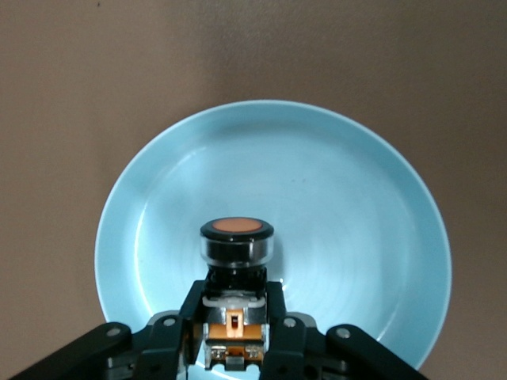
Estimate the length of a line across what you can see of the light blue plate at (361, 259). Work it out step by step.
True span ~ 17.7 cm
Edge pixels: (107, 202), (448, 246)
Span in the image = sqrt((448 - 107)**2 + (246 - 202)**2) = 344 px
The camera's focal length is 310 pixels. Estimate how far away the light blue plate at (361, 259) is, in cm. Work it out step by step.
Depth = focal length * true span / span in the image = 310 * 17.7 / 344 = 16.0 cm
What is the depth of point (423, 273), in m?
0.16
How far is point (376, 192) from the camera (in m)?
0.16
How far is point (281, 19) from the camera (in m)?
0.16
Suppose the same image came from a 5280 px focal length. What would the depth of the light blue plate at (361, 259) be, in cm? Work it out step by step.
Depth = focal length * true span / span in the image = 5280 * 17.7 / 344 = 271.7 cm
